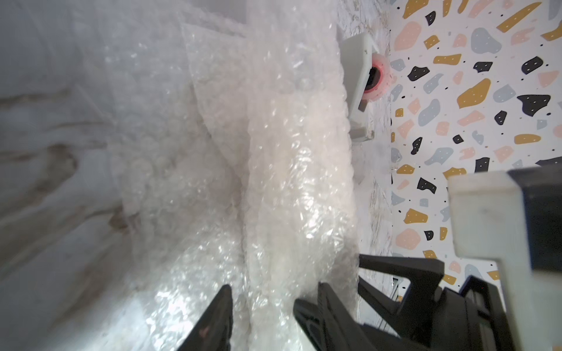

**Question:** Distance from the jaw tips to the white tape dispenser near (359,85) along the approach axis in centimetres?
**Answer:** 18.2 cm

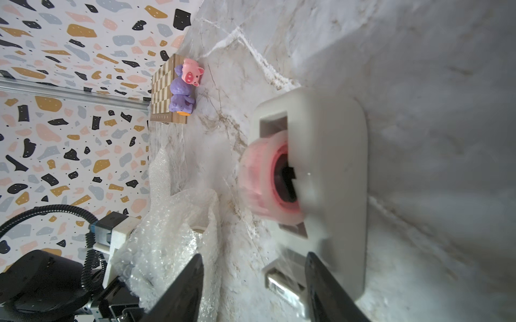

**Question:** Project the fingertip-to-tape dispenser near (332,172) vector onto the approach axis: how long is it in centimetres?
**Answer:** 1.4 cm

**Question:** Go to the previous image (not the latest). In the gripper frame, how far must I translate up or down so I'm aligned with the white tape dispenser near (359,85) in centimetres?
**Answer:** up: 7.6 cm

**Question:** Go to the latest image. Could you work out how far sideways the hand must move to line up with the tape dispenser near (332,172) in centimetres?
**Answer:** right: 3.7 cm

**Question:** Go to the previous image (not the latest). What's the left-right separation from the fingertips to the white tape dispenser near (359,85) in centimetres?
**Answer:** right: 9.1 cm

